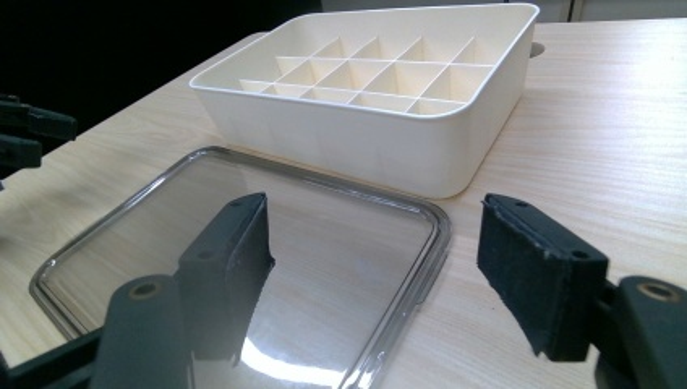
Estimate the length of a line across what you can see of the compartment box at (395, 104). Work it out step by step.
True size ≈ 29.0 cm
Edge pixels: (209, 112), (516, 99)
Size in pixels = √((516 − 209)² + (112 − 99)²) = 307 px
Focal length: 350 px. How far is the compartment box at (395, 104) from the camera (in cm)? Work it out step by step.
Distance from the camera = focal length × true size ÷ size in pixels = 350 × 29.0 ÷ 307 = 33.1 cm
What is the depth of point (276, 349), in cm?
20.6
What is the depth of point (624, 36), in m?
0.38
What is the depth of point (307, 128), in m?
0.28
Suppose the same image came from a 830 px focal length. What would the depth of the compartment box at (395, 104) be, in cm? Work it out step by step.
Distance from the camera = focal length × true size ÷ size in pixels = 830 × 29.0 ÷ 307 = 78.4 cm
